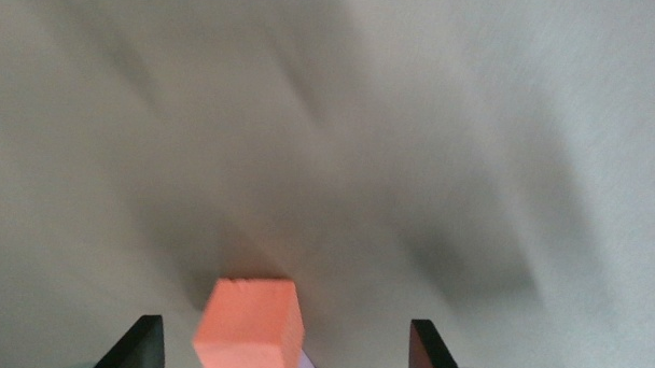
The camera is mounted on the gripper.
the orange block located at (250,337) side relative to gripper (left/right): Left
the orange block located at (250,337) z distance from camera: 27.8 cm
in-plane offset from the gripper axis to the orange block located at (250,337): 3.2 cm left; 5.1 cm down
